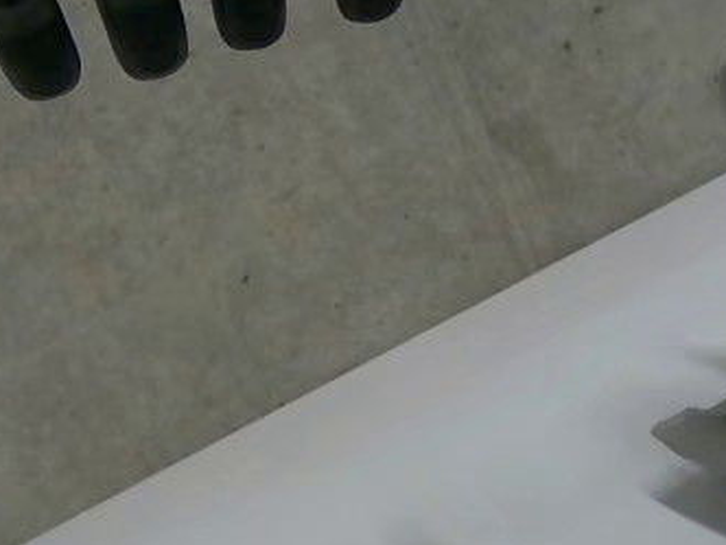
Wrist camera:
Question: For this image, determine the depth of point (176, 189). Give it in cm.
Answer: About 63.5 cm.

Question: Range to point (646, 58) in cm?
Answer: About 70.4 cm.

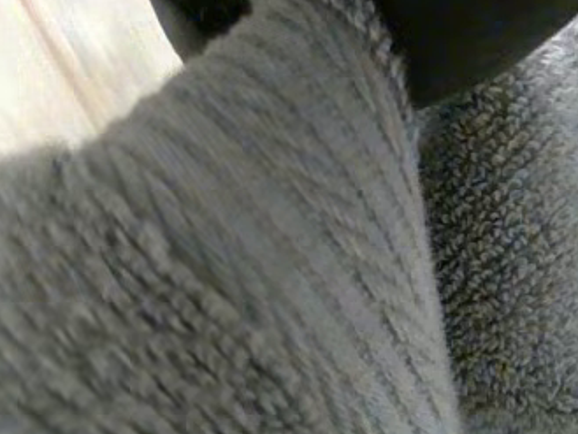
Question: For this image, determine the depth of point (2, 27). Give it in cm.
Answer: About 65.9 cm.

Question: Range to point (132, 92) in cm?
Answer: About 67.7 cm.

